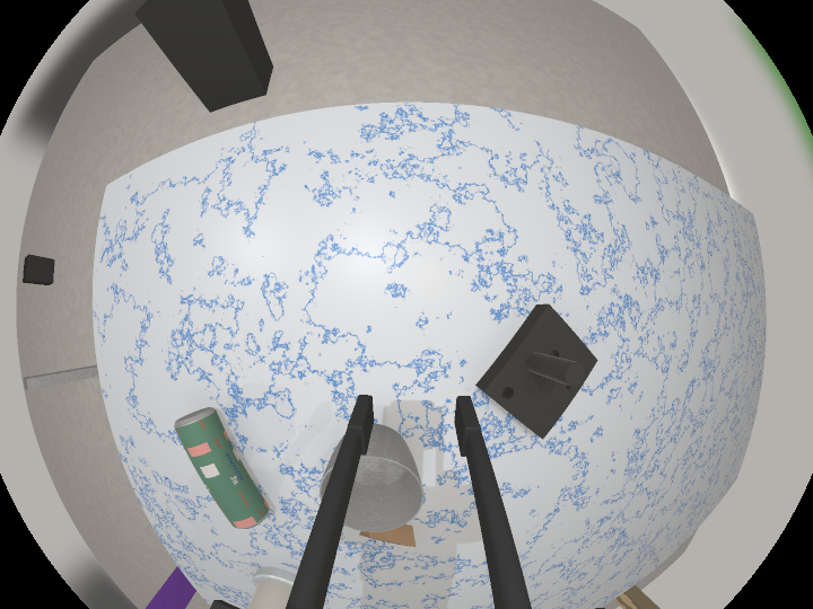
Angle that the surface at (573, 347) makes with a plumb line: 90 deg
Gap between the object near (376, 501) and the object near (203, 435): 0.098 m
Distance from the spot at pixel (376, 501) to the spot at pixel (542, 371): 0.196 m
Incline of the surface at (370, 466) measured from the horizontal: 0 deg
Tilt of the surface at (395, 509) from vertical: 2 deg
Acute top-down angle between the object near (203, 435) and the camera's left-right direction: 70 deg
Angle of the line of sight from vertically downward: 5 deg
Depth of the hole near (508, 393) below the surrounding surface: 0.017 m
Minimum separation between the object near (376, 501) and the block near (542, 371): 0.086 m
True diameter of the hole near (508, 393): 0.013 m
